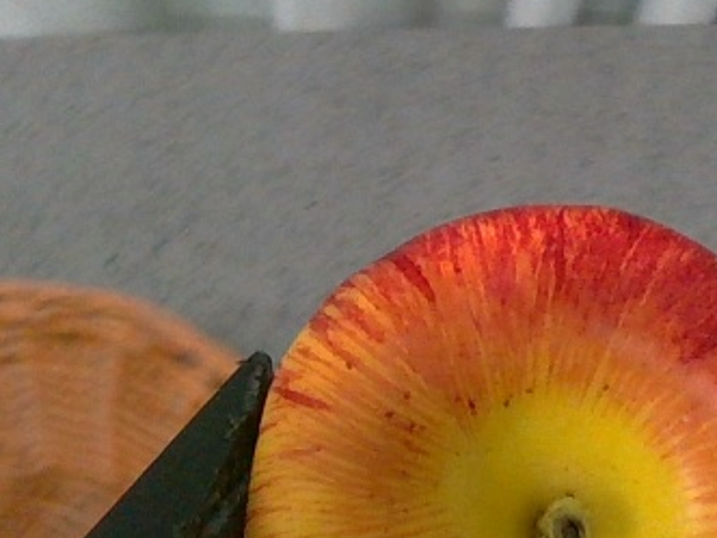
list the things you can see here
an apple, a dark gripper finger, an orange-brown woven-looking item, a grey surface and some whitish shapes along the top.
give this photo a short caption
a red and yellow apple up close beside a dark gripper finger.
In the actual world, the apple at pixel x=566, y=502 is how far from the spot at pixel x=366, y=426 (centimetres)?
1.9 cm.
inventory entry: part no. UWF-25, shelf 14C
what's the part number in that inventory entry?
the part number is UWF-25.
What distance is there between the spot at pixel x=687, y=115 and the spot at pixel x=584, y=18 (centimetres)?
8.9 cm.
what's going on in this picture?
a red and yellow apple sits right up against a dark gripper finger, with a blurry orange-brown woven-looking thing to the left on a grey surface.
